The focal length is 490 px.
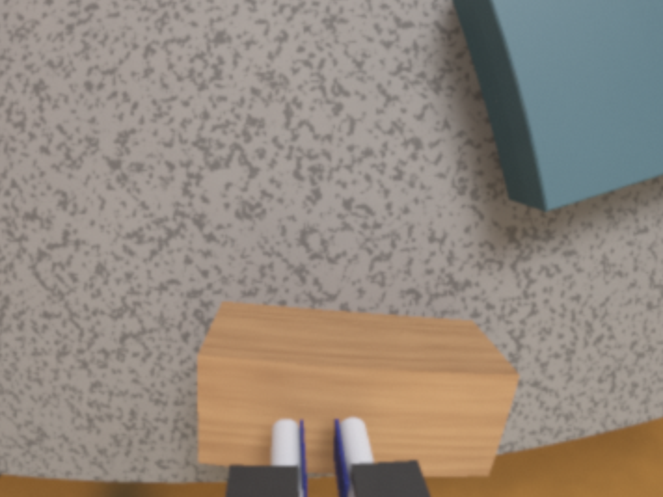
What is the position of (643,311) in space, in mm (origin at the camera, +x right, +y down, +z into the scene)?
(163, 30, 220)

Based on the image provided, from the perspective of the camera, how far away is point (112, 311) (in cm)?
20.2

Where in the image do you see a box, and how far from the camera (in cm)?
[600, 71], 15.6 cm

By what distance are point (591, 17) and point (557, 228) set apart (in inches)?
3.70

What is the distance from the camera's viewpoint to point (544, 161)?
16.3 centimetres

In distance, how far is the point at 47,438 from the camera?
0.21m

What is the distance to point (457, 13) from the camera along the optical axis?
18.2cm

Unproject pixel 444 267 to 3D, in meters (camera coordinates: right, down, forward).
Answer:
(0.048, 0.008, 0.207)

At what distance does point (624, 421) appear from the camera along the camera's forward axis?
235 mm

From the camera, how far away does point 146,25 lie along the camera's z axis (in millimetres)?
177

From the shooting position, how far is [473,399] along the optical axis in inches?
6.37

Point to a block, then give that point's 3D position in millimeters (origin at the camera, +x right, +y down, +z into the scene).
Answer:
(352,373), at (7, 41, 156)

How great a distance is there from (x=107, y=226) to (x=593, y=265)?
22.2 centimetres

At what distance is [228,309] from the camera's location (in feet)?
0.64
